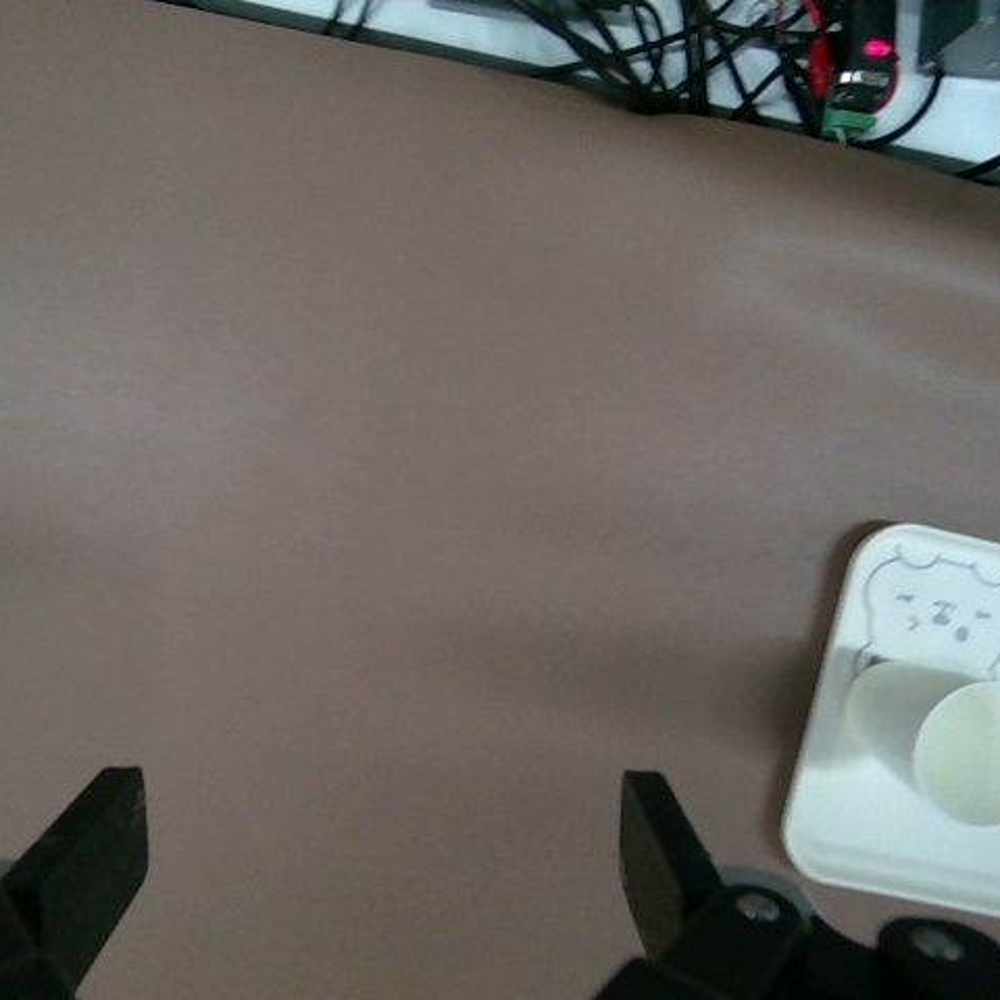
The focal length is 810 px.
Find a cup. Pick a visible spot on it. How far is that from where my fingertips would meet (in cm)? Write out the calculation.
Where the fingertips would meet: pixel (383, 814), depth ≈ 16.4 cm
Cup: pixel (971, 740), depth ≈ 40.8 cm
Forward = object depth − fingertip depth = 40.8 − 16.4 = 24.4 cm
Right of the fingertips ≈ 28.5 cm
Down from the fingertips ≈ 5.6 cm
Straight-line distance = √(forward² + right² + down²) = √(24.4² + 28.5² + 5.6²) = 37.9 cm
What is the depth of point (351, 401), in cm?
45.8
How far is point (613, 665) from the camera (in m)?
0.48
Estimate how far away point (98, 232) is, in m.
0.45
